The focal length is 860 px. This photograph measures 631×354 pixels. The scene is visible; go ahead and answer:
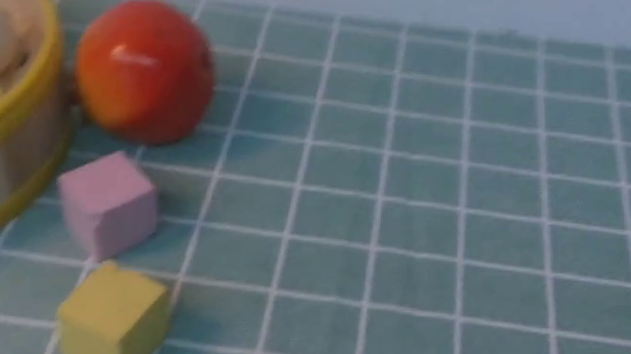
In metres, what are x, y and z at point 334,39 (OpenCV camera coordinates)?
(0.013, -0.094, 0.599)

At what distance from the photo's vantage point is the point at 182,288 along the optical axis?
0.43 metres

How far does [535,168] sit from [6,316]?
30.8 cm

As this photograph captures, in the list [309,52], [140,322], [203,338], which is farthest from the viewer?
[309,52]

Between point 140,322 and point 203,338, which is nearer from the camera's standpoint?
point 140,322

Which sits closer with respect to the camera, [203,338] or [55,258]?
[203,338]

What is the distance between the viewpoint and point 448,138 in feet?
1.75

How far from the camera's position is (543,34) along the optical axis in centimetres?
61.9

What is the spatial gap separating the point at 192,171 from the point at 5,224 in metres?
0.10

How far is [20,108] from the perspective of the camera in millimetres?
431

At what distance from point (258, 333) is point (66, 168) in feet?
0.52

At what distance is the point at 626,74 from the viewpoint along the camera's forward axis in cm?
59.2

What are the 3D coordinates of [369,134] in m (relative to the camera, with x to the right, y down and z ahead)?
(0.033, -0.026, 0.530)

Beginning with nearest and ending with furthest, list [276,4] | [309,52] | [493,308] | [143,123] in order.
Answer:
[493,308] → [143,123] → [309,52] → [276,4]

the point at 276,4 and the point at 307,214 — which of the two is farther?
the point at 276,4

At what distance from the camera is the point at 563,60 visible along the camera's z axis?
600 mm

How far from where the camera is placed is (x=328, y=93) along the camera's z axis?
55.6 cm

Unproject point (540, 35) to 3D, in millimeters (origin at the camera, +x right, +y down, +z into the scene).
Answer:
(159, -99, 619)

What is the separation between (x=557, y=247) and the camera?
0.47 meters

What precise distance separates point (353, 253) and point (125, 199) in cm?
12.2

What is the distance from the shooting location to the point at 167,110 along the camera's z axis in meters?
0.47

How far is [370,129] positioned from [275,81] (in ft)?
0.24

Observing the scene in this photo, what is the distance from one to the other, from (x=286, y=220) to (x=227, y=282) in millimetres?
55
